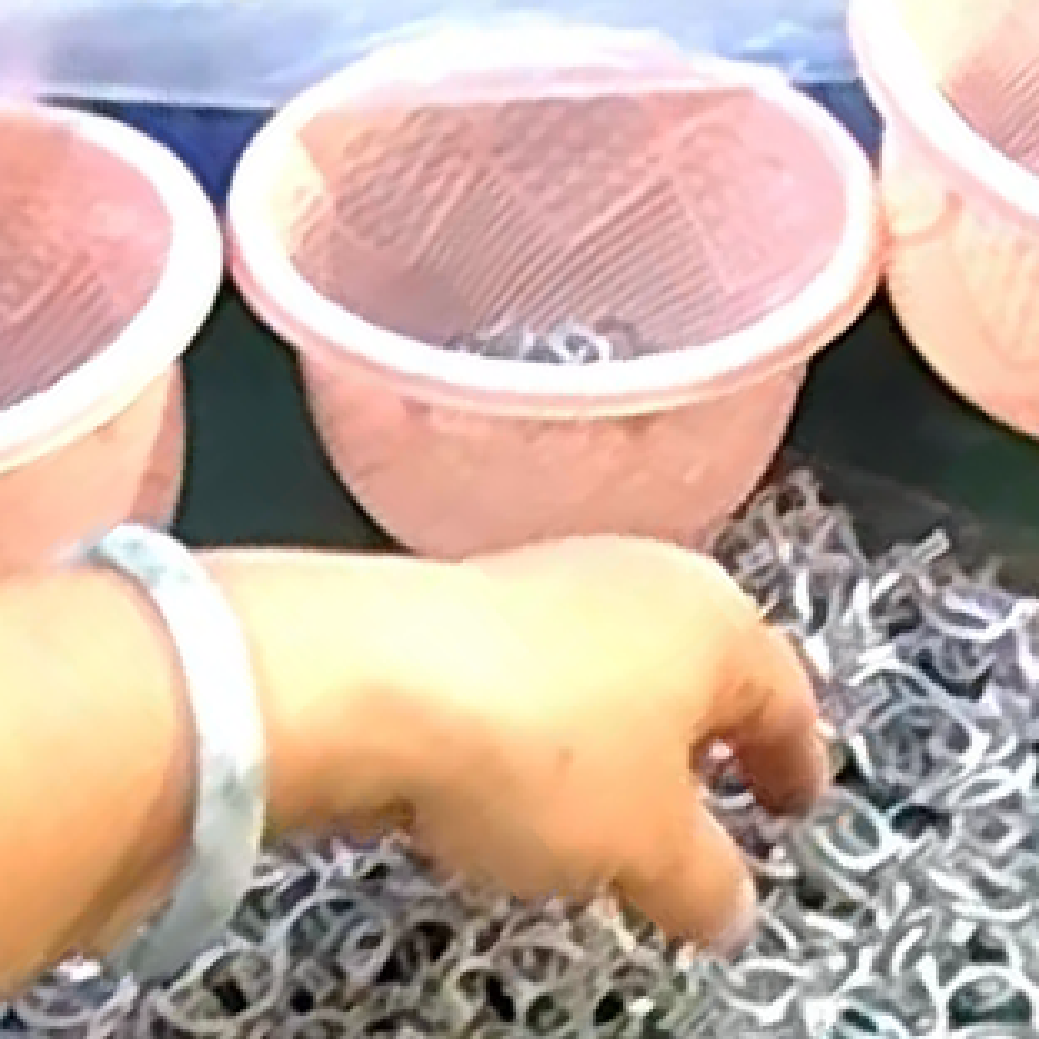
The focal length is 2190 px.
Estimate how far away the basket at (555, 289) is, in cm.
53.1
